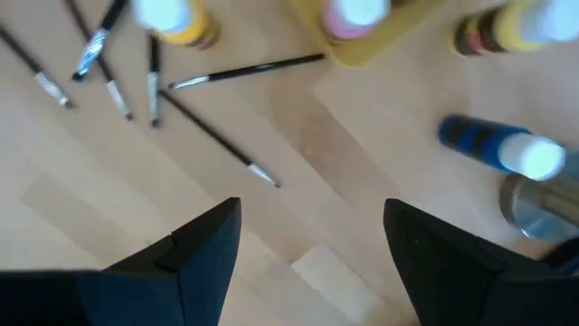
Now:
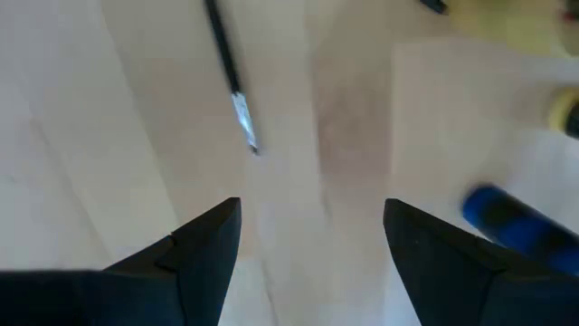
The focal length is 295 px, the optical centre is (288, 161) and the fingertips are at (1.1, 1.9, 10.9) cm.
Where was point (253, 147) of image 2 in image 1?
[276, 185]
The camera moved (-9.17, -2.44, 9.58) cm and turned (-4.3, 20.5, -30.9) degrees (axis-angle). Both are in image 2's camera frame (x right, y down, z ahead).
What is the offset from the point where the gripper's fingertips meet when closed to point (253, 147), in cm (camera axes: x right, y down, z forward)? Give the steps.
Match in image 1: (276, 185)
Lens distortion: small
Without the rotation = (276, 185) rotated by (4.3, -20.5, 30.9) degrees = (164, 125)
Disparity in x = 164 − 253 = -89 px
Pixels from centre = 164 − 288 = -124 px
Depth = (focal length × move right − pixels from centre × move ahead) ÷ disparity = (295 × (-9.17) − (-124) × 9.58) ÷ (-89) = (-2705.15 − (-1187.92)) ÷ (-89) = -1517.23 ÷ (-89) = 17.0 cm
Right of the camera = (x − centre x) × depth ÷ focal length = (253 − 288) × 17.0 ÷ 295 = -2.0 cm
Down from the camera = (y − centre y) × depth ÷ focal length = (147 − 161) × 17.0 ÷ 295 = -0.8 cm
From the fingertips = (right, down, depth) − fingertips = (-2.0, -0.8, 17.0) − (1.1, 1.9, 10.9) = (-3.1, -2.7, 6.1) cm
Is that point where the fingertips would close? no
